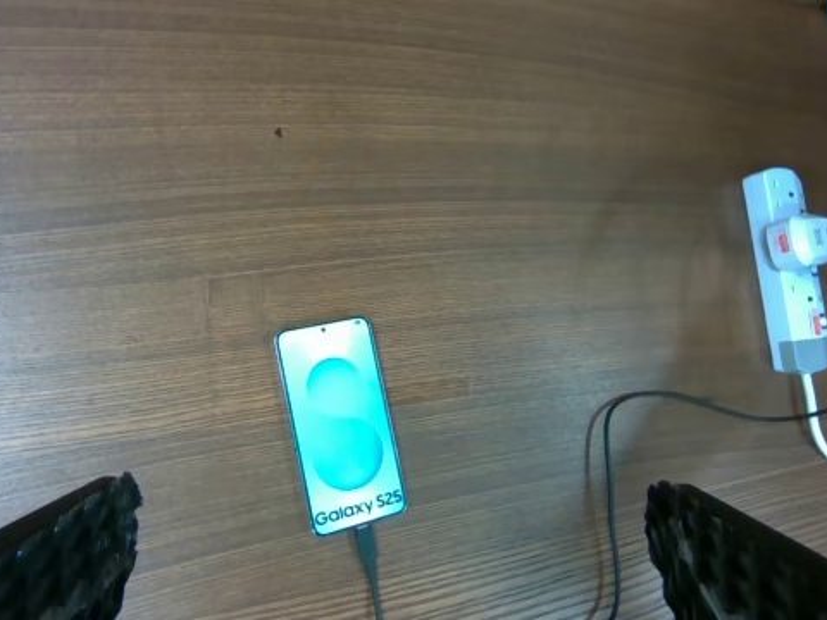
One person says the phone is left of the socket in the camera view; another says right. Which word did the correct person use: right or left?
left
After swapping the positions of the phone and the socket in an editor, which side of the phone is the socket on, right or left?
left
